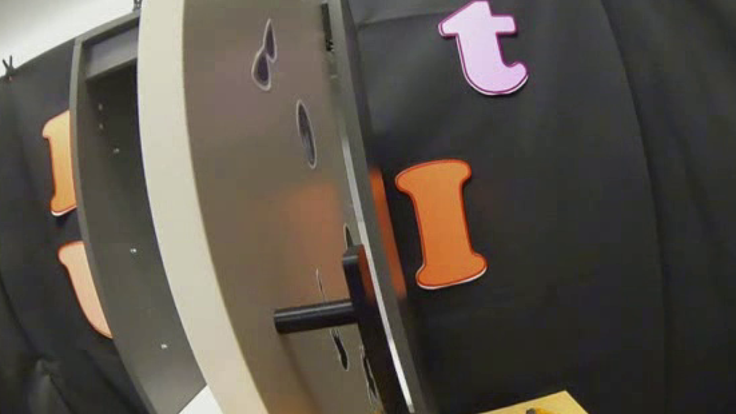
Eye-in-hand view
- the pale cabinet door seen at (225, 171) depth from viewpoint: 11.6 cm
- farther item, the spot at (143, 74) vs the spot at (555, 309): the spot at (555, 309)
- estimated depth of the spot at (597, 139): 70.8 cm
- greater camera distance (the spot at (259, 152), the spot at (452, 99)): the spot at (452, 99)
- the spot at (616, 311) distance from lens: 70.4 cm
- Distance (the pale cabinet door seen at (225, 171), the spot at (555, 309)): 73.1 cm
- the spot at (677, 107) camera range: 63.5 cm
